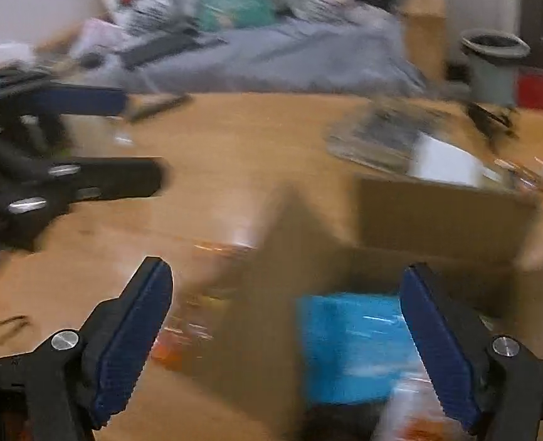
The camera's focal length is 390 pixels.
From the viewpoint of this photo, pixel [454, 337] is 8 cm away.
Pixel [12, 368] sits 7 cm from the camera.
The estimated depth of pixel [54, 28] from the camera is 177 cm.
The front-to-back separation from pixel [144, 167] back to pixel [542, 247] is 20 cm.
From where the picture was taken, pixel [175, 249] is about 48 cm away.
The distance separating pixel [175, 249] and pixel [454, 337] is roughly 43 cm.
Going straight from pixel [144, 167] to pixel [54, 28] covers 226 cm.
